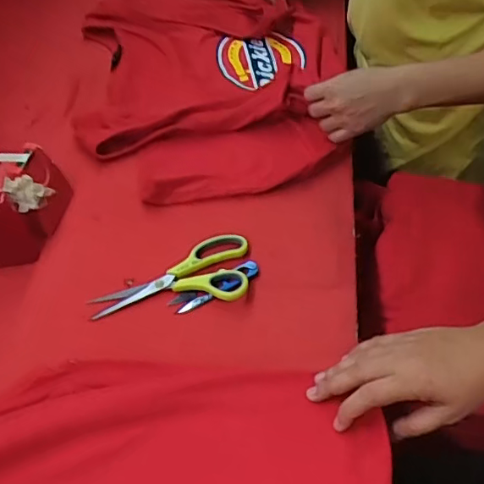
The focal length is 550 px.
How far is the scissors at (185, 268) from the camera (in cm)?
62.0
